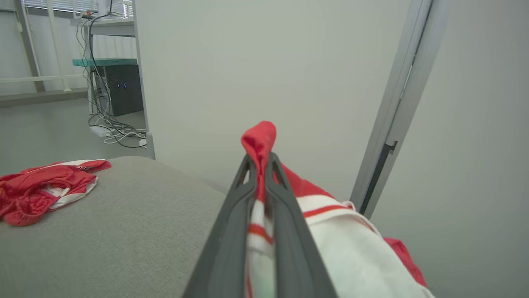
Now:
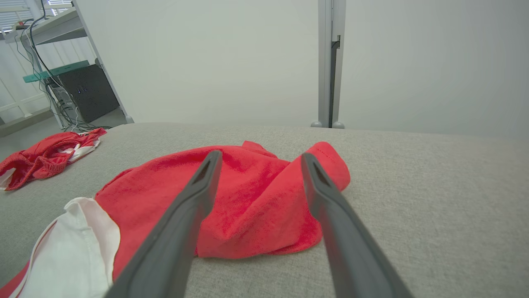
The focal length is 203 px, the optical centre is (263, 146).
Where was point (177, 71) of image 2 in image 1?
[209, 111]
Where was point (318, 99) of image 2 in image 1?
[349, 195]
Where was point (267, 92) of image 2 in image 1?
[294, 166]
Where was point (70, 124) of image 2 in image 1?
[99, 112]
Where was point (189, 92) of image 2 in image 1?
[214, 134]
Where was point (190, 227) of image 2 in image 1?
on the gripper
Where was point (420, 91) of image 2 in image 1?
[475, 233]
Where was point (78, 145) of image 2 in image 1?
[68, 189]
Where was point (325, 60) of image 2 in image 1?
[370, 159]
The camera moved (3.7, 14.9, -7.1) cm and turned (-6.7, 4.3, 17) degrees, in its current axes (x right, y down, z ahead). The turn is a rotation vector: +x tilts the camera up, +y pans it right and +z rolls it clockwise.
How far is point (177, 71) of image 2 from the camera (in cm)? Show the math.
Match in image 1: (209, 111)
Lens distortion: small
With the camera's turn undone = (209, 111) rotated by (6.7, -4.3, -17) degrees = (179, 106)
Shift in y = 106 − 71 = 35 px
Pixels from centre = 106 − 146 = -40 px
Depth = (focal length × move down − pixels from centre × move ahead) ÷ shift = (203 × 14.9 − (-40) × (-7.1)) ÷ 35 = (3024.7 − 284) ÷ 35 = 2740.7 ÷ 35 = 78.3 cm
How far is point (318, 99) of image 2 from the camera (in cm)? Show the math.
Match in image 1: (349, 195)
Lens distortion: small
With the camera's turn undone = (349, 195) rotated by (6.7, -4.3, -17) degrees = (337, 146)
Shift in y = 146 − 99 = 47 px
Pixels from centre = 146 − 146 = 0 px
Depth = (focal length × move down − pixels from centre × move ahead) ÷ shift = (203 × 14.9 − 0 × (-7.1)) ÷ 47 = (3024.7 − 0) ÷ 47 = 3024.7 ÷ 47 = 64.4 cm
